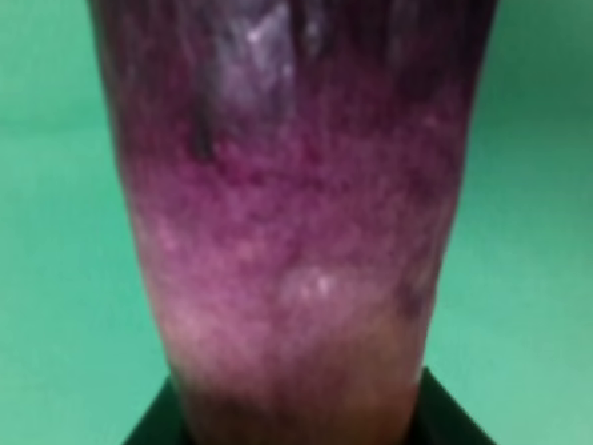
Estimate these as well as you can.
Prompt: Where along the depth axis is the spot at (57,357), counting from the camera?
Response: 28.9 cm, roughly.

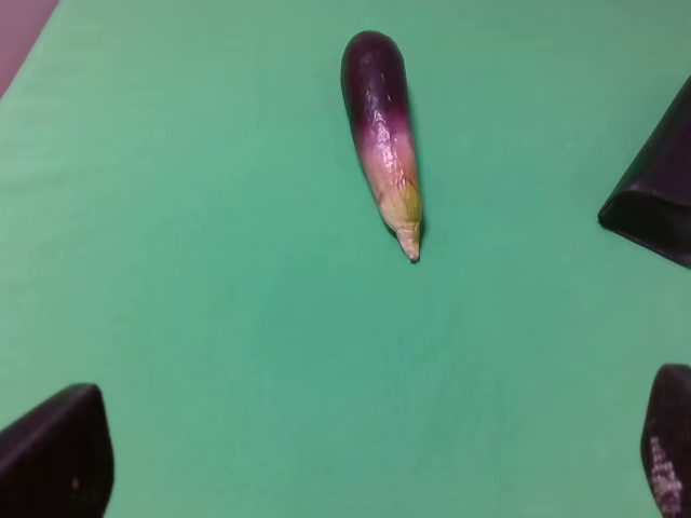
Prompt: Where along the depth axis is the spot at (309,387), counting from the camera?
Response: 36.5 cm, roughly.

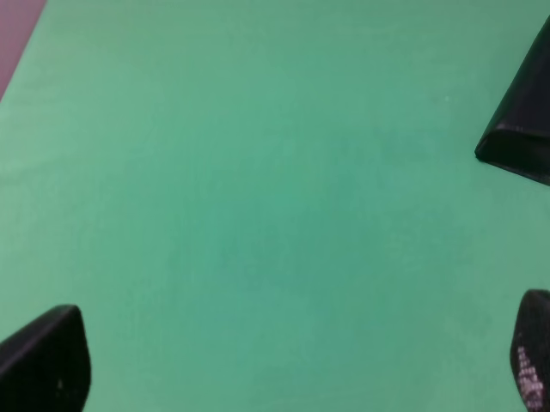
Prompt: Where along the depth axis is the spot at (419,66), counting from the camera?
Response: 49.4 cm, roughly.

